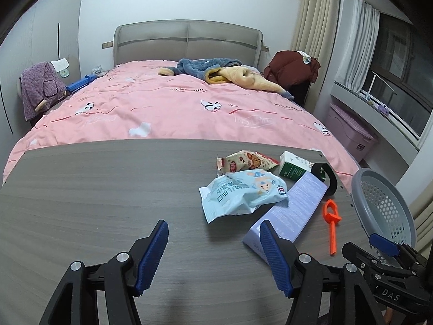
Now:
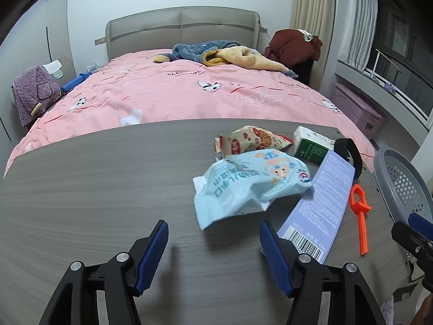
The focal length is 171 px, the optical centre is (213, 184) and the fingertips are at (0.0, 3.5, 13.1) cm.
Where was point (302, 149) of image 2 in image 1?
[285, 170]
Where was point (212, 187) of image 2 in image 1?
[215, 195]
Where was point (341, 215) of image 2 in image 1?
[306, 220]
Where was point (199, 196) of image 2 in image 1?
[205, 201]
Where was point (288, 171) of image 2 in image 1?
[270, 186]
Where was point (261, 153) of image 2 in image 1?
[252, 172]
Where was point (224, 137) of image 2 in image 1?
[225, 159]
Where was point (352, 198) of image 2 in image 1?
[325, 210]
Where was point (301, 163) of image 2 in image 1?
[281, 181]
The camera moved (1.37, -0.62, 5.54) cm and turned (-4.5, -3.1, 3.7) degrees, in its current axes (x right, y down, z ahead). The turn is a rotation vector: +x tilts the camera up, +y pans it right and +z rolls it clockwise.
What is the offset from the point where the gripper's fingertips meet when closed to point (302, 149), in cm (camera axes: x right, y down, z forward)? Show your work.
Same point in image 1: (285, 170)
Lens distortion: too large to triangulate
Depth by eye ≈ 19.7 cm
Right of the camera ≈ 11.5 cm
Down from the camera ≈ -4.5 cm
From the fingertips = (right, down, depth) - fingertips = (11.5, -4.5, 19.7) - (0.0, 3.5, 13.1) = (11.5, -8.0, 6.6) cm
If I closed now, would that point be between the fingertips? no
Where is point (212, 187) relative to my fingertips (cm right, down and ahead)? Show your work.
Same point in image 1: (215, 195)
Lens distortion: small
With the camera's turn undone = (215, 195) rotated by (4.5, 3.1, -3.7) degrees = (225, 181)
Disparity in x = 225 - 212 = 13 px
Pixels from centre = 225 - 213 = 12 px
Depth = (focal length · move right - pixels from centre · move ahead) / disparity = (171 · 1.37 - 12 · 5.54) / 13 = (234.27 - 66.48) / 13 = 167.79 / 13 = 12.9 cm
Right of the camera = (x - centre x) · depth / focal length = (212 - 213) · 12.9 / 171 = -0.1 cm
Down from the camera = (y - centre y) · depth / focal length = (187 - 184) · 12.9 / 171 = 0.2 cm
From the fingertips = (right, down, depth) - fingertips = (-0.1, 0.2, 12.9) - (0.0, 3.5, 13.1) = (-0.1, -3.3, -0.2) cm
If I closed now, would that point be between the fingertips? no
